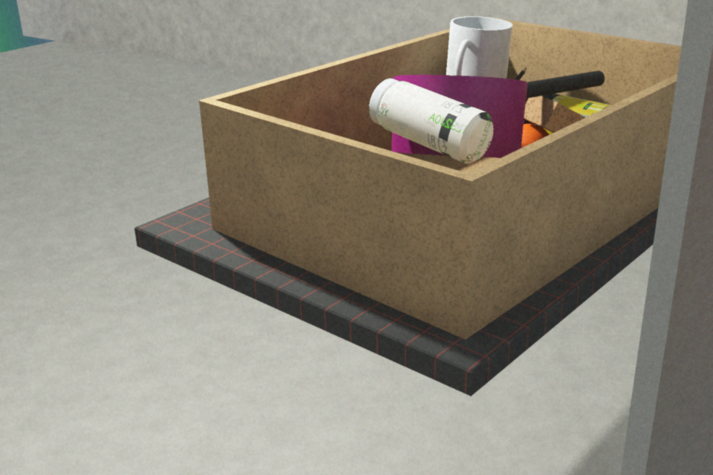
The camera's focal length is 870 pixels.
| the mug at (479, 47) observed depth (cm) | 123.3 |
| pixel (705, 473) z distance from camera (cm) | 88.5 |
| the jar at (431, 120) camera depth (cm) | 96.7 |
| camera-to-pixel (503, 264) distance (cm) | 87.8 |
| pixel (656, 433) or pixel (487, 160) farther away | pixel (487, 160) |
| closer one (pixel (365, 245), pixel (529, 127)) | pixel (365, 245) |
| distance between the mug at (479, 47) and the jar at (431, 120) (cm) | 31.4 |
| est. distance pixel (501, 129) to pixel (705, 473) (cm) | 44.3 |
